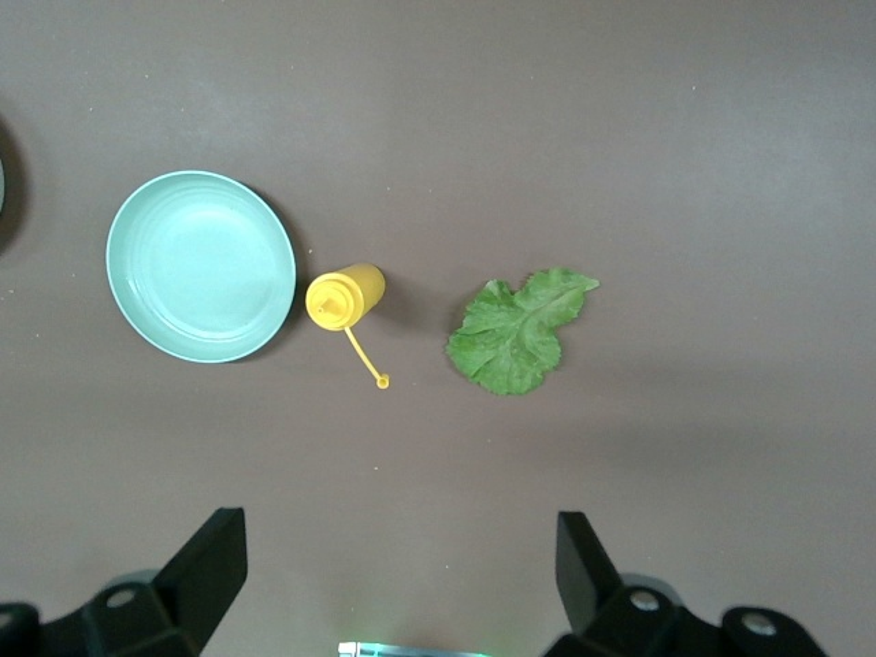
Q: Left or right: which way does the yellow squeeze bottle travel to reach the green lettuce leaf in this shot? Format: JSON
A: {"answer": "right"}
Q: To increase the distance from the yellow squeeze bottle, which vertical direction in the image should the gripper take? Format: JSON
A: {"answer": "down"}
